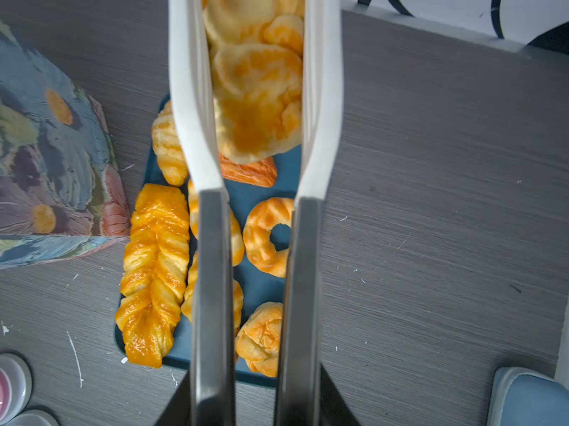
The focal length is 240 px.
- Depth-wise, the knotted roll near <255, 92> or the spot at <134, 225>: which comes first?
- The knotted roll near <255, 92>.
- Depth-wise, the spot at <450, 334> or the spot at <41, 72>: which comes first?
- The spot at <41, 72>.
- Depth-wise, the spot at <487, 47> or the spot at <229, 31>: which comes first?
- The spot at <229, 31>.
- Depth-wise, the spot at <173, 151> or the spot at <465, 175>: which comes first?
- The spot at <173, 151>.
